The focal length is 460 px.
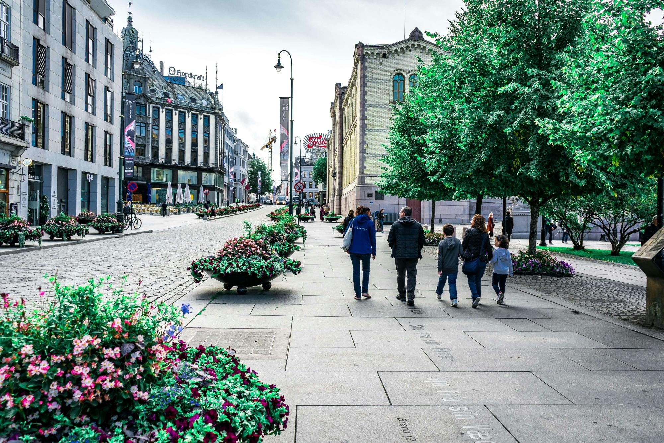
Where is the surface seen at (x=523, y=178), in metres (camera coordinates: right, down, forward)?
(5.03, -1.13, 12.15)

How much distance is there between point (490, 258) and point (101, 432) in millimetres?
7981

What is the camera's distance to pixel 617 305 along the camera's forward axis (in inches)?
339

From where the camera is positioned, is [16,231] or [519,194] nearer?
[519,194]

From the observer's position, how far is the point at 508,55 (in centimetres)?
1205

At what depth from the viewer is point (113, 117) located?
3947 cm

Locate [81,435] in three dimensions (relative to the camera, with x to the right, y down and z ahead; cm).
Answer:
(-99, 85, 183)

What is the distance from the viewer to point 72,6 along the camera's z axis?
104 feet

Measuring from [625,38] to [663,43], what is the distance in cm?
51

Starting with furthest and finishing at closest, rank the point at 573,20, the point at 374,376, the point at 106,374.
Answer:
1. the point at 573,20
2. the point at 374,376
3. the point at 106,374

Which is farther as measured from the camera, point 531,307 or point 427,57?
point 427,57

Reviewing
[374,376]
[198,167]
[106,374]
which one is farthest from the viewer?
[198,167]

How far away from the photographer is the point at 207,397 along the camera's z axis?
2.29 metres

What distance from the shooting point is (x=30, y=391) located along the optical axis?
1869mm

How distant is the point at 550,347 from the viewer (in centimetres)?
565

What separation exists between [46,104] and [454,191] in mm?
25782

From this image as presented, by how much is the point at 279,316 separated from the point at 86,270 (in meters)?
6.68

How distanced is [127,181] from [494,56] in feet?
190

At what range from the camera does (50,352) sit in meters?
1.98

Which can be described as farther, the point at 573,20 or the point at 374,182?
the point at 374,182

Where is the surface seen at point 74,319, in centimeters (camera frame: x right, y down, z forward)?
(-118, 45, 211)

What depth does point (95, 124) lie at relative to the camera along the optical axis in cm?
3597

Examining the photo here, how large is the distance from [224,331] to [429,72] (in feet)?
38.7
